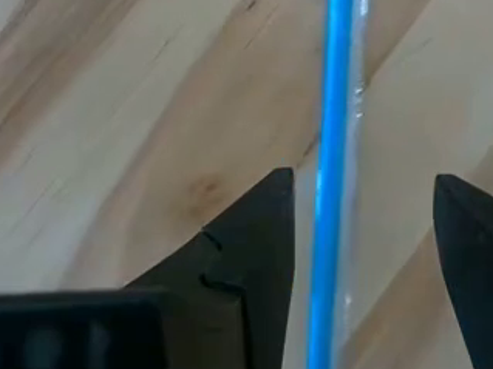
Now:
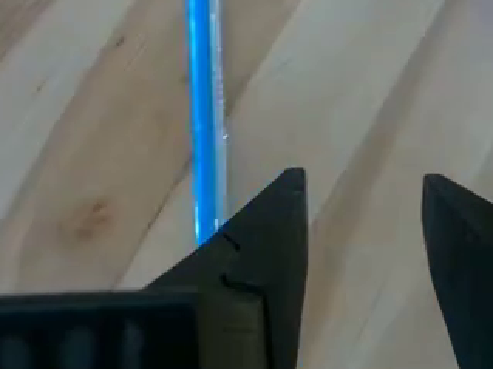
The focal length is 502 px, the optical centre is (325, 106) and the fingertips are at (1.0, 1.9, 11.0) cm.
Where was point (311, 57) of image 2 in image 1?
[456, 36]
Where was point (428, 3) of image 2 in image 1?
out of view
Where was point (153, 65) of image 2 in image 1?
[286, 32]
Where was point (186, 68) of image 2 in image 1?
[322, 38]
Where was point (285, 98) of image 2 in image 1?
[424, 77]
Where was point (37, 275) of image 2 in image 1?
[145, 253]
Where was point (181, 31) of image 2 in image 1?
out of view
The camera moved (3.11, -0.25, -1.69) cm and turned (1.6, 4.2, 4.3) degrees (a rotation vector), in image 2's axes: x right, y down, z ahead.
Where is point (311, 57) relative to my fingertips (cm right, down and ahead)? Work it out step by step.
Match in image 1: (456, 36)
Lens distortion: small
Corrected for the turn = (456, 36) rotated by (-1.6, -4.2, -4.3) degrees = (412, 43)
Shift in x = 412 - 311 = 101 px
Pixels from centre = 412 - 325 = 87 px
Depth = (focal length × move right - pixels from centre × move ahead) / shift = (502 × 3.11 - 87 × (-1.69)) / 101 = (1561.22 - (-147.03)) / 101 = 1708.25 / 101 = 16.9 cm
Right of the camera = (x - centre x) × depth / focal length = (311 - 325) × 16.9 / 502 = -0.5 cm
Down from the camera = (y - centre y) × depth / focal length = (57 - 106) × 16.9 / 502 = -1.6 cm
Offset = (right, down, depth) - fingertips = (-0.5, -1.6, 16.9) - (1.0, 1.9, 11.0) = (-1.5, -3.5, 5.9) cm
Between the fingers? no
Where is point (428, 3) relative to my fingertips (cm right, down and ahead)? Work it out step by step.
Match in image 1: out of view, so can't triangulate
Depth ≈ 17.6 cm
Right of the camera = (x - centre x) × depth / focal length = (428 - 325) × 17.6 / 502 = 3.6 cm
Down from the camera = (y - centre y) × depth / focal length = (3 - 106) × 17.6 / 502 = -3.6 cm
Offset = (right, down, depth) - fingertips = (3.6, -3.6, 17.6) - (1.0, 1.9, 11.0) = (2.6, -5.5, 6.6) cm
Between the fingers? no
